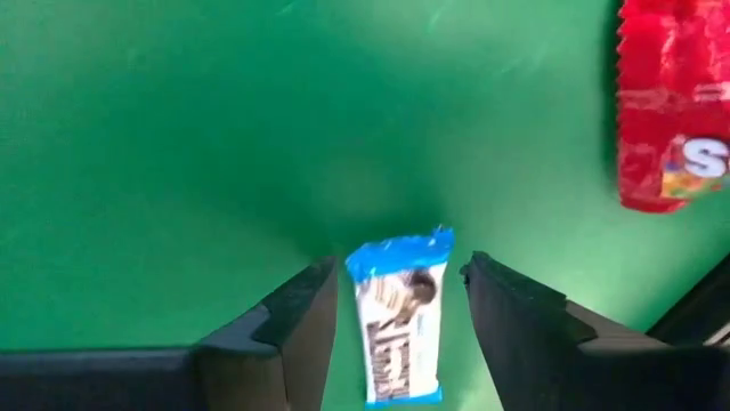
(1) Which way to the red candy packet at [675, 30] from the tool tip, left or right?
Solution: Right.
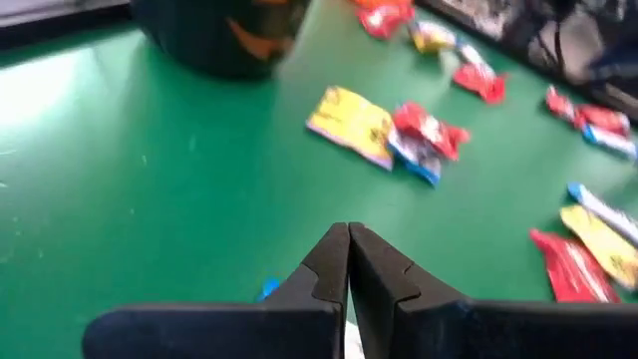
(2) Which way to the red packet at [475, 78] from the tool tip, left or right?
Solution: Right.
